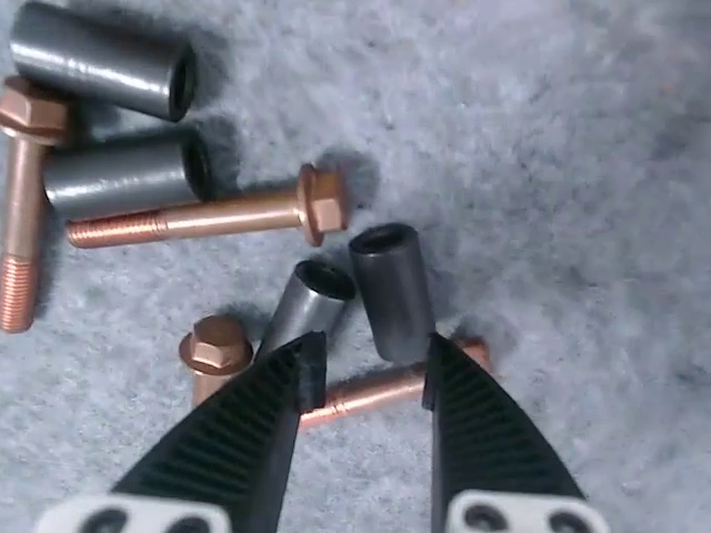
[request] Estimate the distance that separates the dark sleeve located at (x=393, y=292) and the spot at pixel (x=80, y=227).
[reply] Somewhere around 85 millimeters.
[request] Estimate the distance that separates the spot at pixel (x=297, y=315) and the grey sleeve located at (x=303, y=310).
[reply] Somewhere around 3 millimeters.
[request] Estimate the distance that separates the spot at pixel (x=231, y=490) and the spot at pixel (x=268, y=138).
[reply] Somewhere around 86 millimeters.
[request] Estimate the distance that separates the spot at pixel (x=310, y=423) and the spot at pixel (x=368, y=311).
[reply] Somewhere around 47 millimeters.
[request] Tell me how far into the scene the dark sleeve located at (x=393, y=292) sits, measured from the camera.
[reply] 132 millimeters, roughly.
[request] Please tell me the depth of the grey sleeve located at (x=303, y=310) as seen from the camera.
[reply] Approximately 135 millimeters.
[request] Find the depth of the spot at pixel (x=268, y=138).
[reply] Maybe 132 millimeters.
[request] Which one's further back, the spot at pixel (x=231, y=490) or the spot at pixel (x=368, y=311)?
[reply] I think the spot at pixel (x=368, y=311).
